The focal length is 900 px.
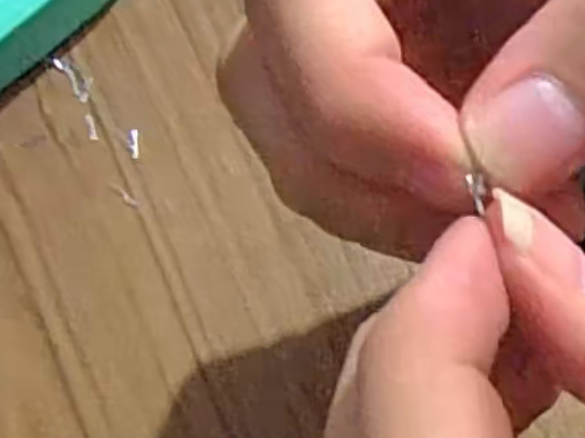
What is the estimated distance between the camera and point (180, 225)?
9.91 inches

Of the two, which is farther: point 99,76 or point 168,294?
point 99,76

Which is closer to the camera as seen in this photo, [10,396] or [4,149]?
[10,396]

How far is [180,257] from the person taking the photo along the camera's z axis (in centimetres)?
24.8

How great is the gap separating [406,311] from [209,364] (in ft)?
0.49

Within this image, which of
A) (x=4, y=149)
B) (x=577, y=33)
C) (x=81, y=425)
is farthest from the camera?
(x=4, y=149)

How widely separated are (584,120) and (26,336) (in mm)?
178

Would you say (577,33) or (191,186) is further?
(191,186)

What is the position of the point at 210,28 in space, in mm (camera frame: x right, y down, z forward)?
(-25, -58, 277)

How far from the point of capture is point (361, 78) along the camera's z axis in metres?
0.11

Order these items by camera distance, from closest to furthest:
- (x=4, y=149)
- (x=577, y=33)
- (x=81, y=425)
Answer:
1. (x=577, y=33)
2. (x=81, y=425)
3. (x=4, y=149)

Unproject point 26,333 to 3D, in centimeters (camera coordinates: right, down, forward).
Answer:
(-7.2, 3.1, 24.4)

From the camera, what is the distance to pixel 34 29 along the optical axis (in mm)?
265

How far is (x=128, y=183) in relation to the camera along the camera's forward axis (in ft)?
0.84

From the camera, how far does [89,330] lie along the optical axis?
0.24m

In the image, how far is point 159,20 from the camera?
10.91 inches

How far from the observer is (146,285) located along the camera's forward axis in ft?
0.81

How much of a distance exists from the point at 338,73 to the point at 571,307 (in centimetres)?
4.0

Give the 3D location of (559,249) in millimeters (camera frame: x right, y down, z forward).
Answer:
(30, 4, 101)

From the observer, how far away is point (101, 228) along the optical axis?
25.3cm

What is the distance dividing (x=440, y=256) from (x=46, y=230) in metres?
0.18

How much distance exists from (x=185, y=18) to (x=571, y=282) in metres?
0.20

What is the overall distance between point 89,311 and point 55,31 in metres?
0.09
